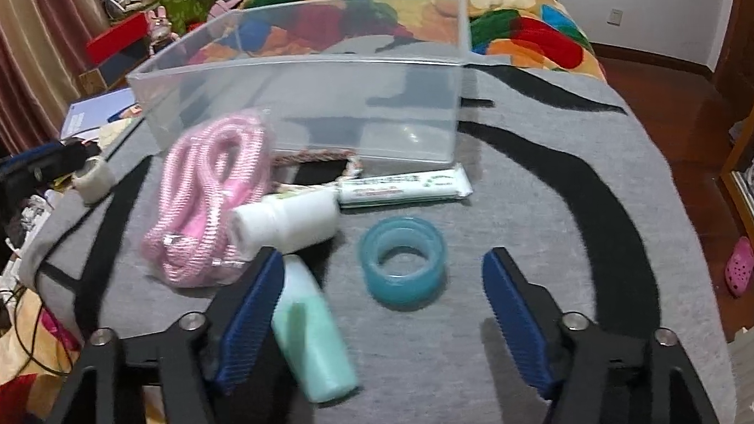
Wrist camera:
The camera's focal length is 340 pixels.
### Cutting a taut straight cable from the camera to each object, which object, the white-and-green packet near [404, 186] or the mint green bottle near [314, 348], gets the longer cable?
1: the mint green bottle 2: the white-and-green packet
2

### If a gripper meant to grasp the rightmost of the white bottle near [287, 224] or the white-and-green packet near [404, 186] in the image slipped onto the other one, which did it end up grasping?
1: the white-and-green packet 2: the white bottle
2

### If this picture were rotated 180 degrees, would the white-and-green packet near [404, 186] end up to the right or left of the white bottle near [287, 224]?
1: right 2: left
2

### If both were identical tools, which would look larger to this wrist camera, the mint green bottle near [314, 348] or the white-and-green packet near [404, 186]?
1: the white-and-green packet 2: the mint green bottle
2

